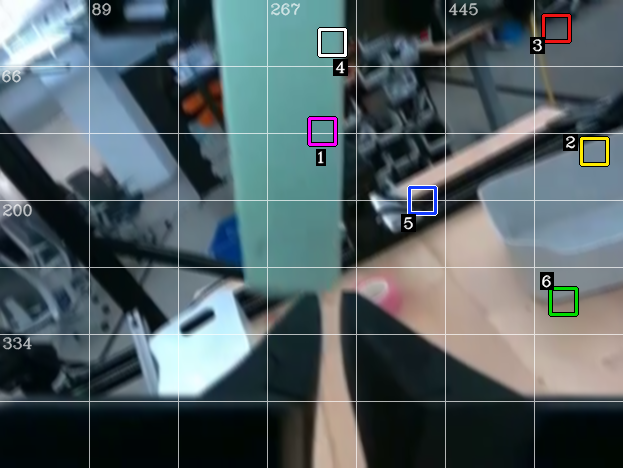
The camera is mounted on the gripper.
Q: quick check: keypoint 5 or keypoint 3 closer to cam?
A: keypoint 5
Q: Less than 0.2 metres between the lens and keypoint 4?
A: yes
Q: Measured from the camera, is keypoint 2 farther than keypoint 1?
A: yes
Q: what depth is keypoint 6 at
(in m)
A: 0.411 metres
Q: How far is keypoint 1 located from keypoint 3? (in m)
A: 4.868 metres
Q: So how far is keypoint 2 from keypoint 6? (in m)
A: 0.166 metres
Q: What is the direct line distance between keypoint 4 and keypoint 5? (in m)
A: 0.592 metres
